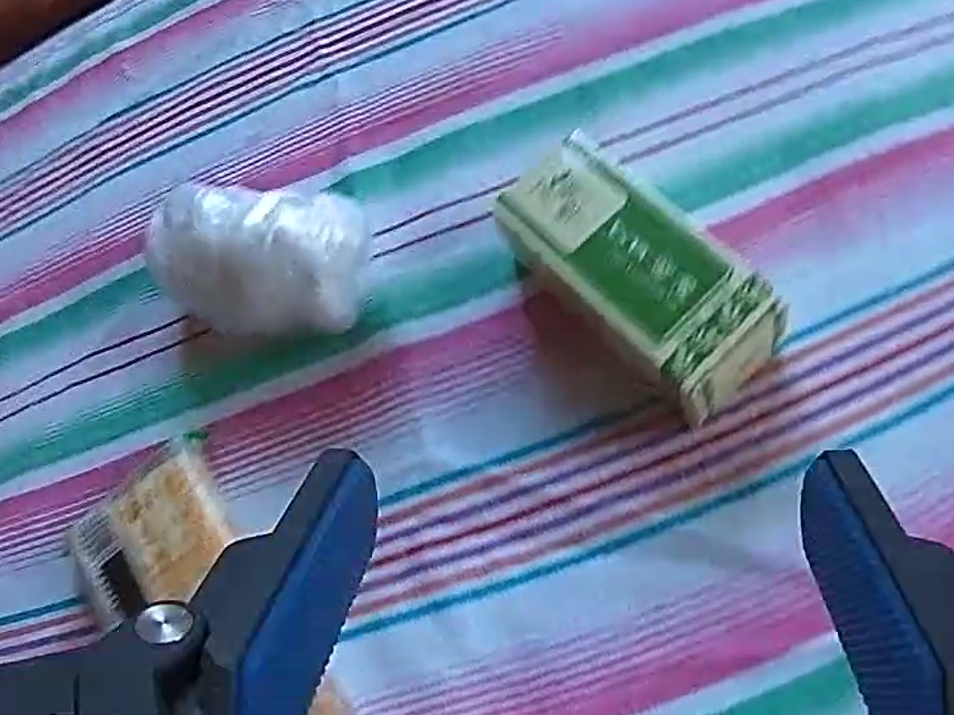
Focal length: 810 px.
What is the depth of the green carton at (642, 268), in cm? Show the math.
Actual size ≈ 3.4 cm
Edges: (591, 324), (688, 218)
Size in pixels = sqrt((688 - 591)^2 + (324 - 218)^2) = 144 px
Depth = focal length * actual size / size in pixels = 810 * 3.4 / 144 = 19.1 cm
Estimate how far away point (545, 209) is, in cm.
19.9
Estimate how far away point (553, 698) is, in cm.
16.7
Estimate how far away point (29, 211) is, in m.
0.267
